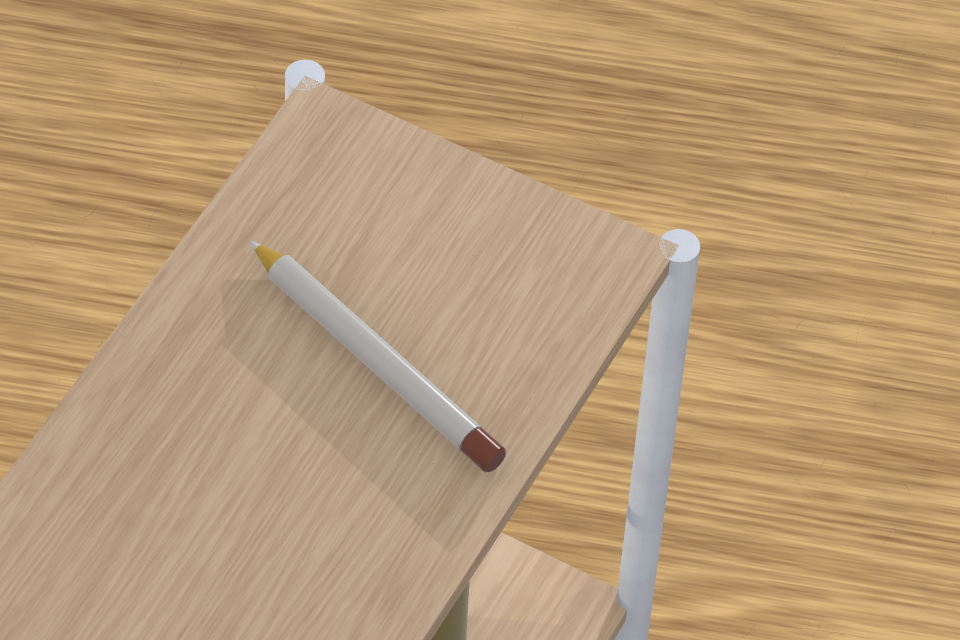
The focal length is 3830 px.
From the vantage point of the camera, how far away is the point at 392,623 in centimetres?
150.6

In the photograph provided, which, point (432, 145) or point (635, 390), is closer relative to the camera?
point (432, 145)

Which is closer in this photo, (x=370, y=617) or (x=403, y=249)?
(x=370, y=617)

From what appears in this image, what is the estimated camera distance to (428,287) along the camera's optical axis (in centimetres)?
160.0

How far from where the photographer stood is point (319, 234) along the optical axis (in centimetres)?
161.4

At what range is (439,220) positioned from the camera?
162.0 centimetres

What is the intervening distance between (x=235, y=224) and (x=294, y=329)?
6.0cm

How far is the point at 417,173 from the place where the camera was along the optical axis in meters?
1.635

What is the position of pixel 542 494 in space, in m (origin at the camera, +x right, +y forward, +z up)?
(0.051, 3.129, -0.143)

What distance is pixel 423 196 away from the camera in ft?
5.340

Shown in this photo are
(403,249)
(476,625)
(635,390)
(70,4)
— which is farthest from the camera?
(70,4)

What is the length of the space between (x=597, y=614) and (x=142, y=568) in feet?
1.253

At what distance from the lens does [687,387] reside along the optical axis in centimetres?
319.5

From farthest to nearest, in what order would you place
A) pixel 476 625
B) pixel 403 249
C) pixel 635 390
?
1. pixel 635 390
2. pixel 476 625
3. pixel 403 249

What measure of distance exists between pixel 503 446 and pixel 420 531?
0.053 m

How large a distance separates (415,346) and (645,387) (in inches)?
6.02

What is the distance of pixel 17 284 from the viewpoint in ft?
10.608

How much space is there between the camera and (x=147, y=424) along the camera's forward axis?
1.556m

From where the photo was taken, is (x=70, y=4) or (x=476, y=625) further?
(x=70, y=4)

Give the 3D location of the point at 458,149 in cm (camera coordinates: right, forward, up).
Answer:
(-0.9, 164.3, 7.3)

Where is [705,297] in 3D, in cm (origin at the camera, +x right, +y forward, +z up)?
(19.2, 324.9, 1.9)

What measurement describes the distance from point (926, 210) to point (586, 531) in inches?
17.66

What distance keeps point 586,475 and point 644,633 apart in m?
1.274
